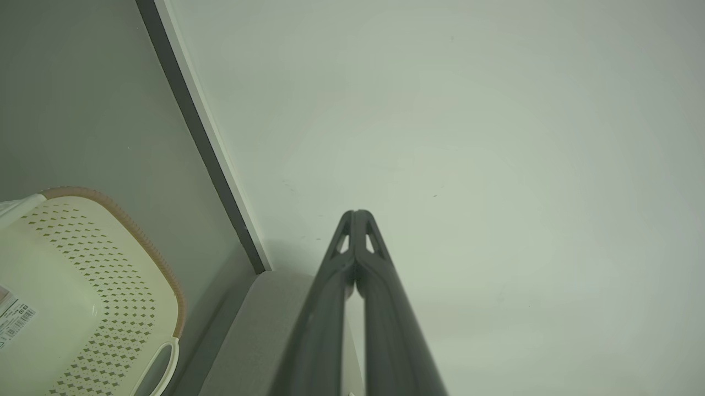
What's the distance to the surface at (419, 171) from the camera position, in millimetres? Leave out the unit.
650
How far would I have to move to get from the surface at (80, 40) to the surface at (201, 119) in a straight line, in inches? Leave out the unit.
9.3
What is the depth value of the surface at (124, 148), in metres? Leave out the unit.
0.467
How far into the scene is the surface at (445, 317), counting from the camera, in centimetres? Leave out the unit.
88.7
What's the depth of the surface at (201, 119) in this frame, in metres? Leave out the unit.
0.588
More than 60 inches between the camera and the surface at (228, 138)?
No
